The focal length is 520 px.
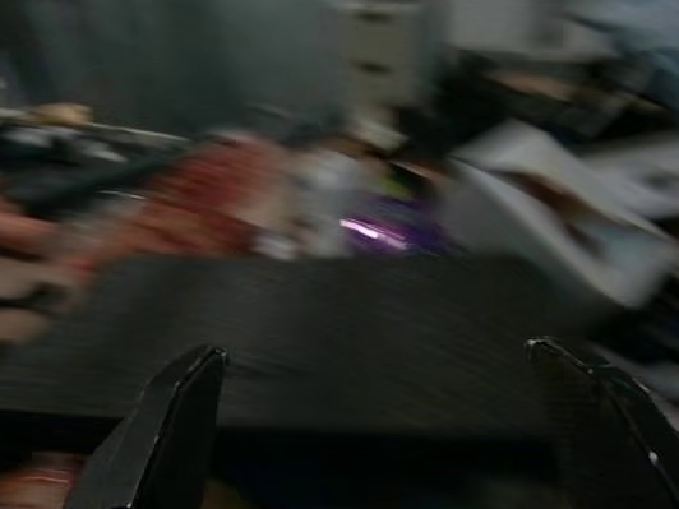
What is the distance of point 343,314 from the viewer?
0.233 metres

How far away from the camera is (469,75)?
1.114ft

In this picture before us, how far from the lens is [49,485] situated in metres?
0.177

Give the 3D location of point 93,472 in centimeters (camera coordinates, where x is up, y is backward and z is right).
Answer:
(-2.9, -6.7, -3.3)

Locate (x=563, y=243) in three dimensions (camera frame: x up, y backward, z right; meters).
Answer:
(0.006, -0.274, 0.116)

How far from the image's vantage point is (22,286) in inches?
14.89

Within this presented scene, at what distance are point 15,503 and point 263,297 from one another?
125mm

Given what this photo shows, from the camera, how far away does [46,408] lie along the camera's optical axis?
0.178 metres

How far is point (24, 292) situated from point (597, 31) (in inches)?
18.81

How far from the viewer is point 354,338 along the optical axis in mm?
215

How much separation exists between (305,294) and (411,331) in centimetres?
5.9

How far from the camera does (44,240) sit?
40.9 cm

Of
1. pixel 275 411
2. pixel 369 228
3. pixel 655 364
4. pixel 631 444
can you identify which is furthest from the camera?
pixel 369 228

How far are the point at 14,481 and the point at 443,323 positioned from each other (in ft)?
0.568

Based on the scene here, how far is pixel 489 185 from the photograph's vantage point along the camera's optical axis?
285 millimetres

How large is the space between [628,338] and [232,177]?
0.841ft

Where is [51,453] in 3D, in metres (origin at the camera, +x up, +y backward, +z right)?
(-0.074, -0.188, -0.107)

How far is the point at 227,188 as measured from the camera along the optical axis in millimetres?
357

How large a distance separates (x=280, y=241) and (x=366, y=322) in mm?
162

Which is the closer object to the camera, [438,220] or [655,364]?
[655,364]

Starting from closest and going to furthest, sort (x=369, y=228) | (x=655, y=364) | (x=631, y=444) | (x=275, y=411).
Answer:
(x=631, y=444)
(x=275, y=411)
(x=655, y=364)
(x=369, y=228)

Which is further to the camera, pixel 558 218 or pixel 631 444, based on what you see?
pixel 558 218

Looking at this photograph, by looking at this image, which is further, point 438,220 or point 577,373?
point 438,220
